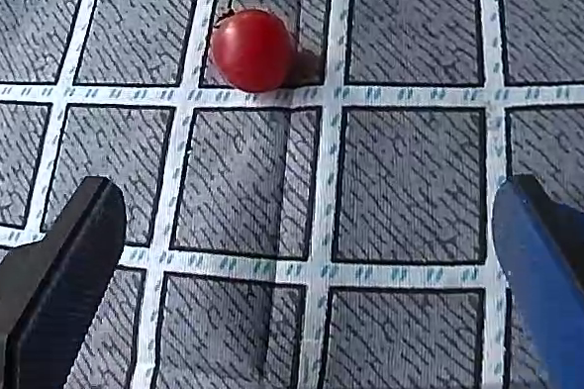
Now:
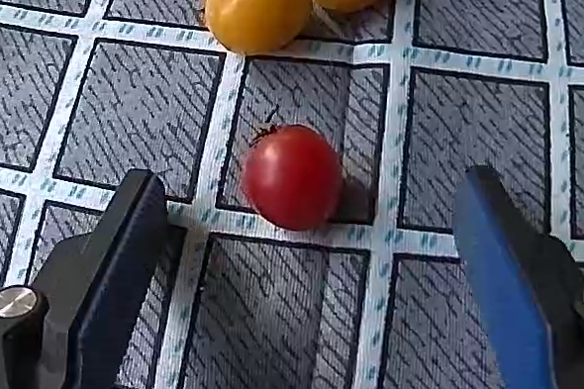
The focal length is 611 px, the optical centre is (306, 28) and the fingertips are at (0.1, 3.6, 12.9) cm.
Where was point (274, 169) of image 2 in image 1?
[234, 43]
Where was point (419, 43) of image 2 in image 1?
out of view
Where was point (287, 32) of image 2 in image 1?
out of view
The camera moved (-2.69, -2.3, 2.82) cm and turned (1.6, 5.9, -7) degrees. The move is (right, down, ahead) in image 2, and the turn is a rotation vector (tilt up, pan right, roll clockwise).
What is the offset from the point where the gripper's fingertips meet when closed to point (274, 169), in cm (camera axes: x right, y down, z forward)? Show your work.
In image 1: (234, 43)
Lens distortion: small
Without the rotation = (234, 43) rotated by (-1.6, -5.9, 7) degrees = (167, 48)
Disparity in y = 48 - 169 = -121 px
Pixels from centre = 48 - 28 = 20 px
Depth = (focal length × move down - pixels from centre × move ahead) / disparity = (611 × (-2.3) - 20 × 2.82) / (-121) = (-1405.3 - 56.4) / (-121) = -1461.7 / (-121) = 12.1 cm
Right of the camera = (x - centre x) × depth / focal length = (274 - 306) × 12.1 / 611 = -0.6 cm
Down from the camera = (y - centre y) × depth / focal length = (169 - 28) × 12.1 / 611 = 2.8 cm
From the fingertips = (right, down, depth) - fingertips = (-0.6, 2.8, 12.1) - (0.1, 3.6, 12.9) = (-0.7, -0.8, -0.8) cm
Is that point where the fingertips would close? yes
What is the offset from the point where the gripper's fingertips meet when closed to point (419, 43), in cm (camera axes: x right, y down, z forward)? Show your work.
In image 1: out of view, so can't triangulate
Depth by eye ≈ 14.4 cm
Right of the camera = (x - centre x) × depth / focal length = (419 - 306) × 14.4 / 611 = 2.7 cm
Down from the camera = (y - centre y) × depth / focal length = (43 - 28) × 14.4 / 611 = 0.4 cm
From the fingertips = (right, down, depth) - fingertips = (2.7, 0.4, 14.4) - (0.1, 3.6, 12.9) = (2.6, -3.2, 1.5) cm
Is that point where the fingertips would close? no
